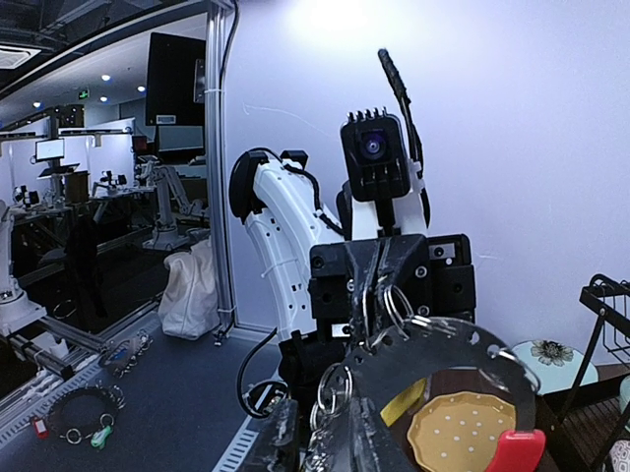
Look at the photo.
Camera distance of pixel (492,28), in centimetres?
47.3 cm
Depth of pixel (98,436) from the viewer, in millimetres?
369 mm
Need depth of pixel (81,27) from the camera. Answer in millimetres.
3037 mm
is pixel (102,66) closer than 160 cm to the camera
No
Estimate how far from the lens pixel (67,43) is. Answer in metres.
3.165 m
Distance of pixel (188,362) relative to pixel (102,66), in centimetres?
469.7 cm
